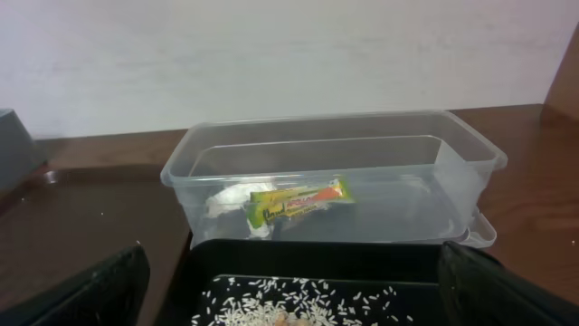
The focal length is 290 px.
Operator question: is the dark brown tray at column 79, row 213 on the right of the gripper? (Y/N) N
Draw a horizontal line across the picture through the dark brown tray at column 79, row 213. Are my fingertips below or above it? below
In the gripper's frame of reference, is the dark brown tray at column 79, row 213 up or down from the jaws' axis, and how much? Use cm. down: 15.2
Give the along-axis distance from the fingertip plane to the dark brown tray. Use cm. 25.1
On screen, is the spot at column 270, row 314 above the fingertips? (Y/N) N
